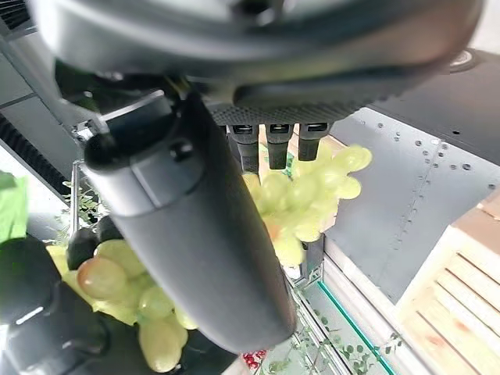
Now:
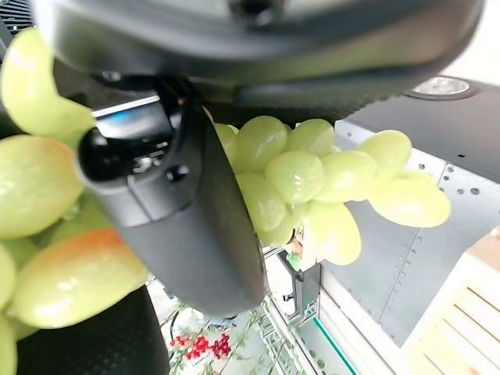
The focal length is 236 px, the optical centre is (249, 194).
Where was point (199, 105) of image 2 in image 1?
on the gripper
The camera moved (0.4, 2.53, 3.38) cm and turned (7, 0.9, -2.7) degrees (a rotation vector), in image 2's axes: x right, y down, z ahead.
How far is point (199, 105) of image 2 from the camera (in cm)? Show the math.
Match in image 1: it moves with the camera, so can't triangulate
Estimated depth ≈ 6.3 cm
